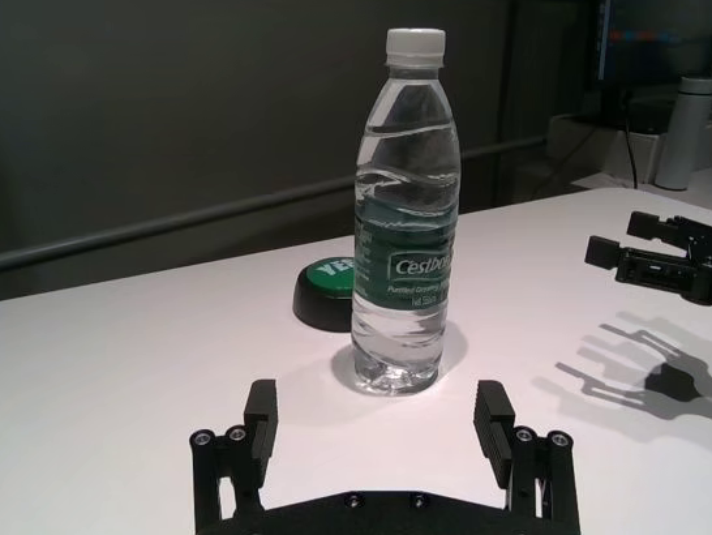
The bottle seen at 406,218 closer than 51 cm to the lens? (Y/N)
Y

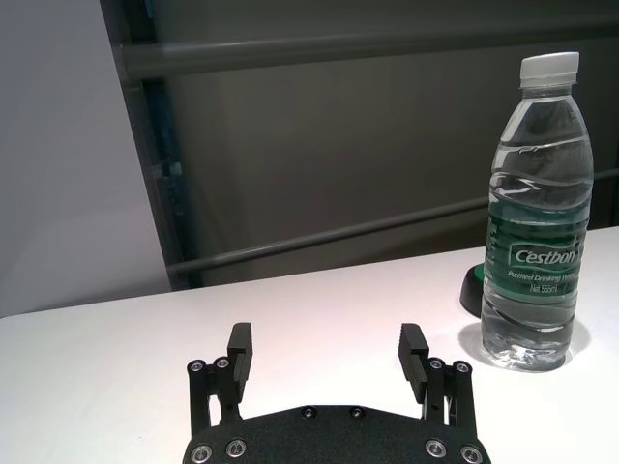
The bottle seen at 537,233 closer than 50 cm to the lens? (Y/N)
Y

